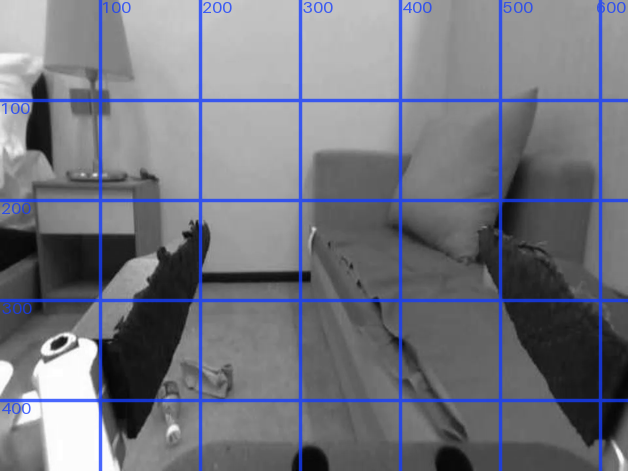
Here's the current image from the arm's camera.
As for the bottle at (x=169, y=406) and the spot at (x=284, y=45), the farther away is the spot at (x=284, y=45).
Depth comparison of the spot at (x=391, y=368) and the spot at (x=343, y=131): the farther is the spot at (x=343, y=131).
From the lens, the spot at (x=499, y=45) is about 1.41m away.
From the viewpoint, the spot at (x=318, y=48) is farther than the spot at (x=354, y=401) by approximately 0.89m.
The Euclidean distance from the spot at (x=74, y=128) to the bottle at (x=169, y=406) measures 1.32m.
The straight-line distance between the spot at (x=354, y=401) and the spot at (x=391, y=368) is 0.30m.
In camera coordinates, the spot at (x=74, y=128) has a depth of 1.58m.
